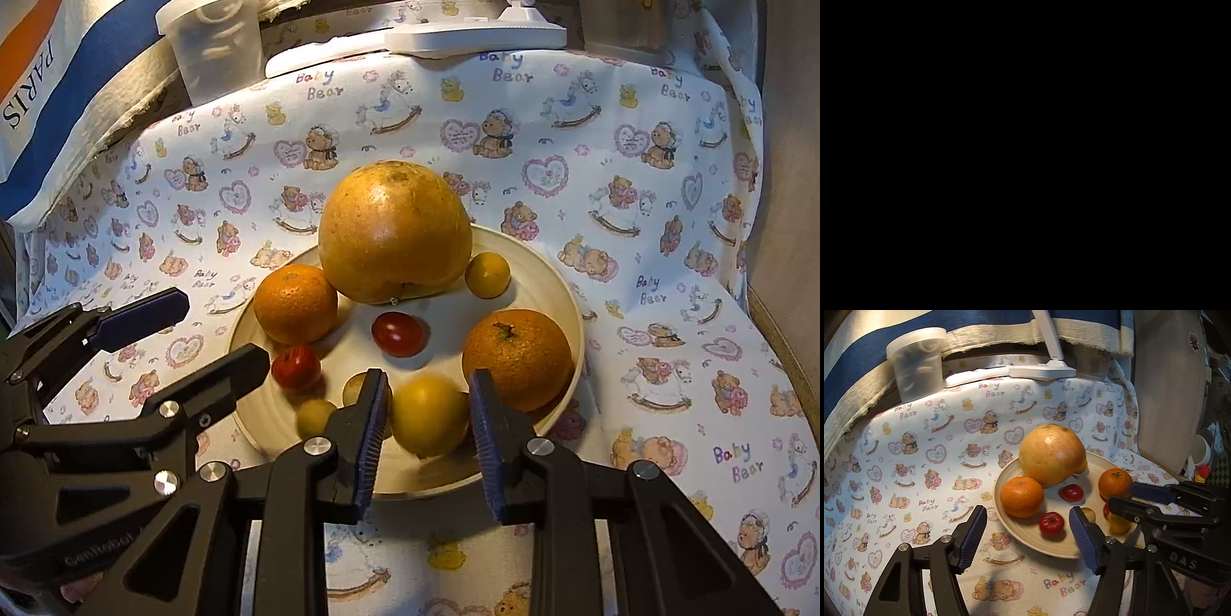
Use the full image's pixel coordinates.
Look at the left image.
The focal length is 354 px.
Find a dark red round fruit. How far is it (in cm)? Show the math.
Position in the image: (399, 334)
Edges: (372, 326), (426, 344)
Apparent span = sqrt((426 - 372)^2 + (344 - 326)^2) = 57 px
Actual span: about 3.0 cm
Distance = focal length * actual span / apparent span = 354 * 3.0 / 57 = 18.6 cm
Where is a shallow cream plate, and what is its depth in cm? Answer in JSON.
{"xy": [568, 303], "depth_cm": 18.2}
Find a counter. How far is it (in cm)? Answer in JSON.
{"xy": [659, 222], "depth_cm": 22.4}
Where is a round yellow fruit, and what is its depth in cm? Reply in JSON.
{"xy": [429, 415], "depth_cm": 10.6}
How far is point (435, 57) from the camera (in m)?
0.194
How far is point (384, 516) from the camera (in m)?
0.127
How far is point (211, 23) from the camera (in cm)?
18.4
